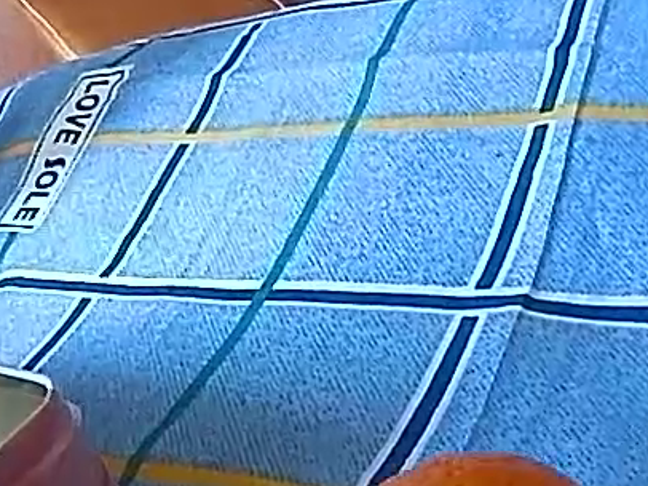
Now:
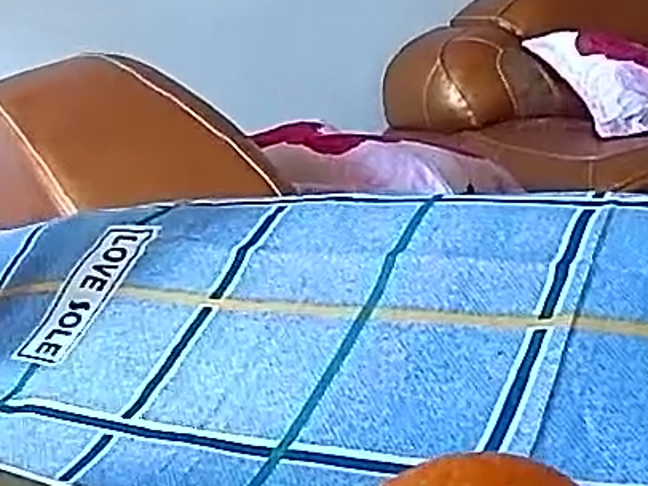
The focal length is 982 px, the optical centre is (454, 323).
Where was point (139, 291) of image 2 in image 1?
[114, 137]
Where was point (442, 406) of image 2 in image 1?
[438, 223]
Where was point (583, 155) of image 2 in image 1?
out of view
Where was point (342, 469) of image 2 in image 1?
[330, 305]
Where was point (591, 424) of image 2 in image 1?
[604, 228]
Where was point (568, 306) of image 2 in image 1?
[572, 95]
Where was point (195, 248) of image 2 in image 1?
[169, 82]
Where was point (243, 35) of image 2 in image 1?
out of view
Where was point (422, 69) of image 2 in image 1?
out of view
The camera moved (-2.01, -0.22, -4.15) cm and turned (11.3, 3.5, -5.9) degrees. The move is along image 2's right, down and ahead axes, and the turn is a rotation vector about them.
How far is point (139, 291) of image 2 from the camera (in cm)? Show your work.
In image 1: (114, 137)
Lens distortion: too large to triangulate
Depth: about 44.7 cm
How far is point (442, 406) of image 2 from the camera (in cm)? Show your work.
In image 1: (438, 223)
Lens distortion: small
Corrected for the turn = (438, 223) rotated by (-11.3, -3.5, 5.9) degrees = (378, 413)
Parallax in x = 378 - 442 = -64 px
Pixels from centre = 378 - 454 = -76 px
Depth = (focal length * move right - pixels from centre * move ahead) / parallax = (982 * (-2.01) - (-76) * (-4.15)) / (-64) = (-1973.82 - 315.4) / (-64) = -2289.22 / (-64) = 35.8 cm
